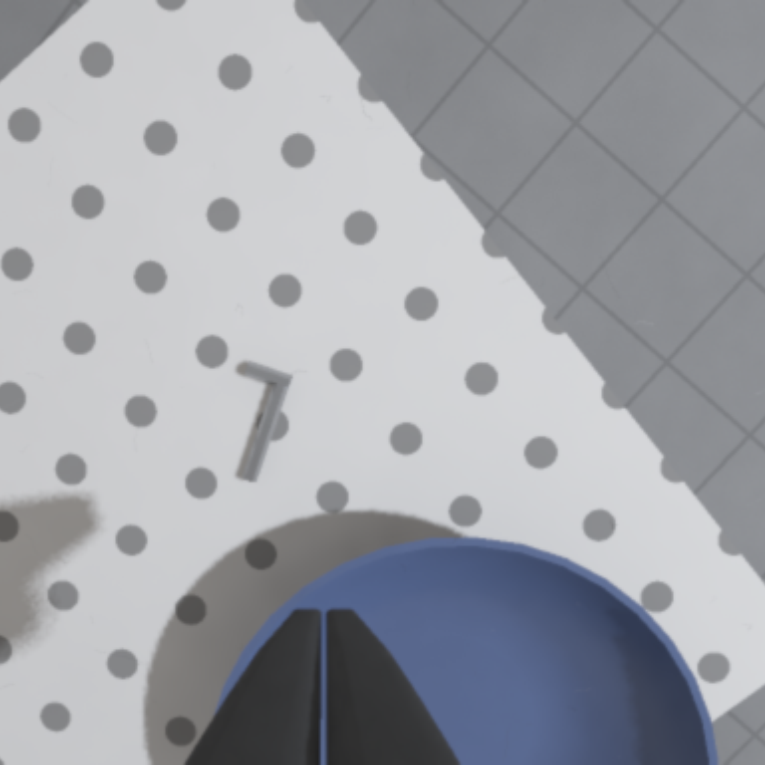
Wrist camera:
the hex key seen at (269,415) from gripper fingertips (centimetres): 10.7
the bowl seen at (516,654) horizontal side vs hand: right
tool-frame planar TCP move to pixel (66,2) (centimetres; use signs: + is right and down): -9.9, -15.7
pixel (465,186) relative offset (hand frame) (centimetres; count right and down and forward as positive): 5.3, -9.1, 13.1
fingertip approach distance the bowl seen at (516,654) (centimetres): 8.0
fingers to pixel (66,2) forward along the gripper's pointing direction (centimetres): 15.1
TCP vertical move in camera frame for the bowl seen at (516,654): down
